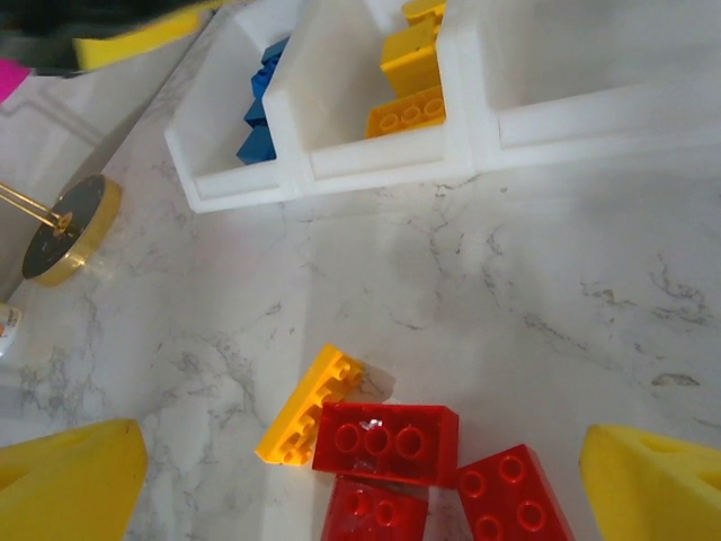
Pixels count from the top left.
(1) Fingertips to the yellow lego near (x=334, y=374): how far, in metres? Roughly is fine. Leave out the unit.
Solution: 0.13
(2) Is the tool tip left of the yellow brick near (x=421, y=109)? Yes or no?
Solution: Yes
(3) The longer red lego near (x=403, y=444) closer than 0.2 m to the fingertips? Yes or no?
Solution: Yes
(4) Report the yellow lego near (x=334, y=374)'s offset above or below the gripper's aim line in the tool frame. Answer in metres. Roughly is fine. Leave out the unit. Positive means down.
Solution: 0.07
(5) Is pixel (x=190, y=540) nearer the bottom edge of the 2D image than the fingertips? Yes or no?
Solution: Yes
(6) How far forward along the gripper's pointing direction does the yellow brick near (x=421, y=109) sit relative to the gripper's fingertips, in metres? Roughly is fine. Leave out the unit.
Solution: 0.23
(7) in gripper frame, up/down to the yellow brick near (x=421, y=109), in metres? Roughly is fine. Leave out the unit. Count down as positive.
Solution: -0.05
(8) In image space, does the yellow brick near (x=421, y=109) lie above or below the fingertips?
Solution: Above
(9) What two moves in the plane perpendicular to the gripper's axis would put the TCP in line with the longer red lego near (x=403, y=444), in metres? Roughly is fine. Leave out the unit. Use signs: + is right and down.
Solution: (0.02, 0.08)
